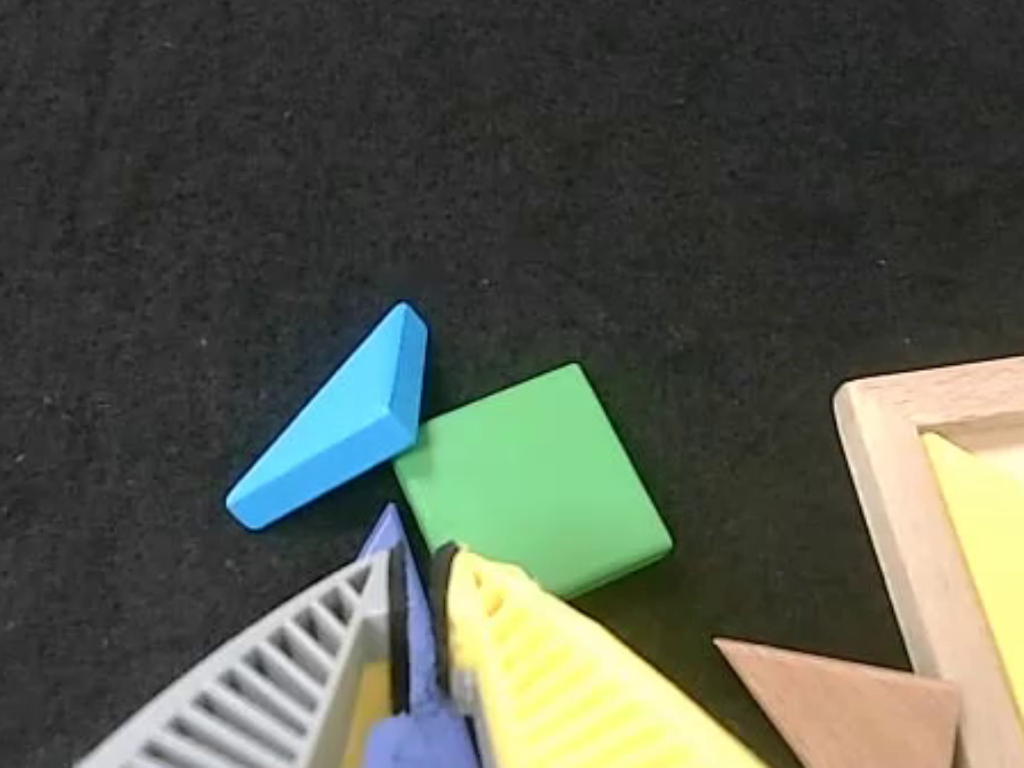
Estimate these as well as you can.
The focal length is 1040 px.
Length of the blue triangle at pixel (332, 426) (longest side)?
A: 4 centimetres
B: 2 centimetres
C: 12 centimetres
D: 7 centimetres
Answer: A
What's the camera depth reading for the green square?
A: 10 centimetres
B: 17 centimetres
C: 7 centimetres
Answer: B
Estimate the camera's range to the brown triangle at pixel (849, 739).
A: 10 centimetres
B: 16 centimetres
C: 6 centimetres
Answer: B
i need the depth for the blue triangle at pixel (332, 426)
A: 11 centimetres
B: 7 centimetres
C: 17 centimetres
Answer: C
